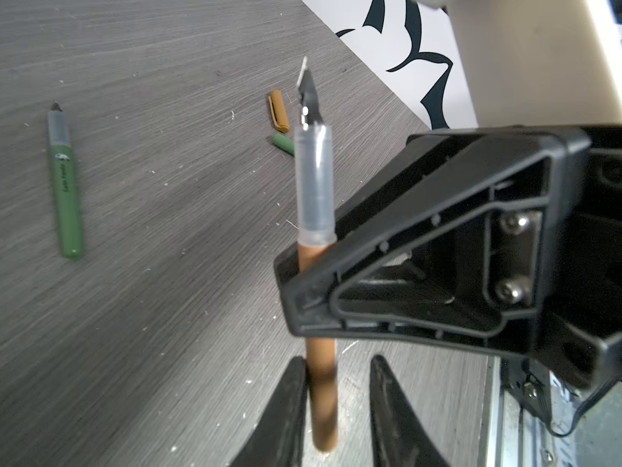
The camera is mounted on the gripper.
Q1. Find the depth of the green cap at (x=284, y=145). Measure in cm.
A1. 30.1 cm

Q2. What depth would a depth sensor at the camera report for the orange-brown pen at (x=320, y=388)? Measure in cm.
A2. 8.7 cm

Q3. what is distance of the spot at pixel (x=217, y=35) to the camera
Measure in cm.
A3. 34.9 cm

